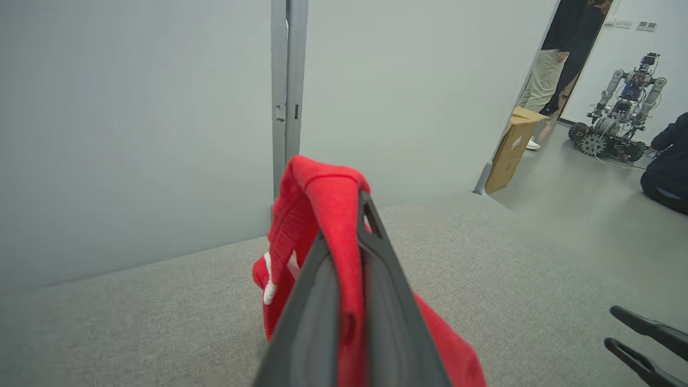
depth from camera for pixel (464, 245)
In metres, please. approximately 0.401 metres
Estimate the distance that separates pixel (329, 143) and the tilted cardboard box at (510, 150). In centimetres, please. approximately 94.7 centimetres
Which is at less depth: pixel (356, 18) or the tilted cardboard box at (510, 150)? pixel (356, 18)
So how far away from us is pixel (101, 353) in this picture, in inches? approximately 8.1 inches
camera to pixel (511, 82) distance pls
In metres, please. approximately 0.910 metres
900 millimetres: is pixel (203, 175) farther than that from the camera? nope
